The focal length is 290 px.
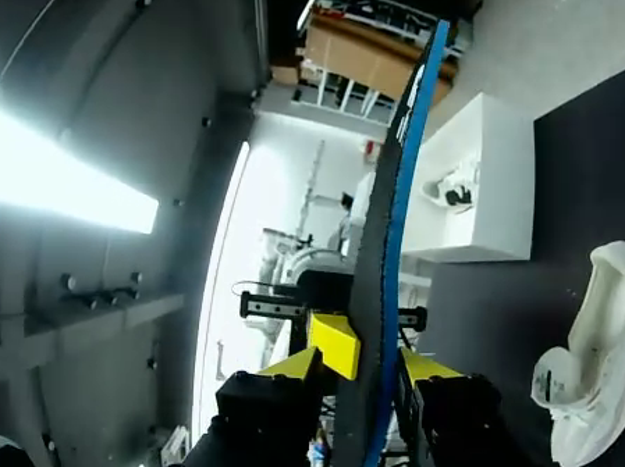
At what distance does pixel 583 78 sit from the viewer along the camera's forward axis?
0.88 meters

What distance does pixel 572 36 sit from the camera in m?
0.91

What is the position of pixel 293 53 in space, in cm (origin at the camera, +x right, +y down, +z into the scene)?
(-42.8, -294.3, 420.4)

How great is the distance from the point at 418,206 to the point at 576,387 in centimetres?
66.4

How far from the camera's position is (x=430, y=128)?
10.398ft

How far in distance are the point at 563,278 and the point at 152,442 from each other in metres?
5.70

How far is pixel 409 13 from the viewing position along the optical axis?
2499 mm

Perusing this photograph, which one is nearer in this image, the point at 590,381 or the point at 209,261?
the point at 590,381

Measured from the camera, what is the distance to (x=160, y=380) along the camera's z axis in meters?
4.34

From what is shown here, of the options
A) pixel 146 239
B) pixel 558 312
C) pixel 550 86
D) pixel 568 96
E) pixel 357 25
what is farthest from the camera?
pixel 146 239

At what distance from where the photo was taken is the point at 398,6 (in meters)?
2.44

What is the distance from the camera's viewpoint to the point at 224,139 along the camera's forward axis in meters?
4.86

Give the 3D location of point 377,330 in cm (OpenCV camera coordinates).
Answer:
(2.1, 3.3, 9.4)

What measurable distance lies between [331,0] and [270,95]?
2624 millimetres

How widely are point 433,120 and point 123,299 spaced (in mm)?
4333

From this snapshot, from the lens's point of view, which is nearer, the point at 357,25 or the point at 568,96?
the point at 568,96

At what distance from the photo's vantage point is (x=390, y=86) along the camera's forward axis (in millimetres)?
3233

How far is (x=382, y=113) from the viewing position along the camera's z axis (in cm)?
468.1

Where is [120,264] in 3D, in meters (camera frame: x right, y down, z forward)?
(-2.475, 0.360, 3.173)

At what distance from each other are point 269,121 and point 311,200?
1.80m

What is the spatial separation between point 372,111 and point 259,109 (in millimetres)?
1982

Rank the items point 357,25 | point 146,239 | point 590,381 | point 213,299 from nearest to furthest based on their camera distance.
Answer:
1. point 590,381
2. point 357,25
3. point 146,239
4. point 213,299
